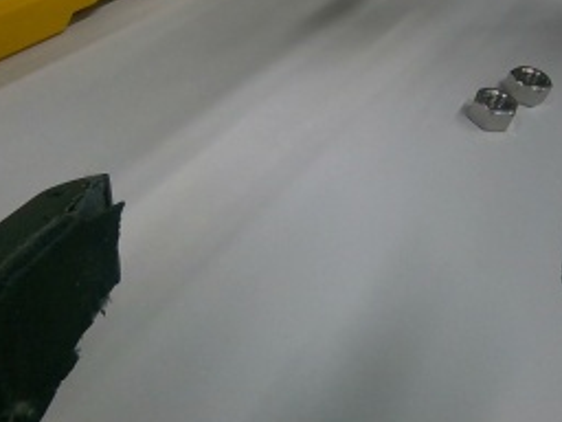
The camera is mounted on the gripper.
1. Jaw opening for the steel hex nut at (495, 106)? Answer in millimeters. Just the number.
20
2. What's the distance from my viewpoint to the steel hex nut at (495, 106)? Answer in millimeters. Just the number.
242
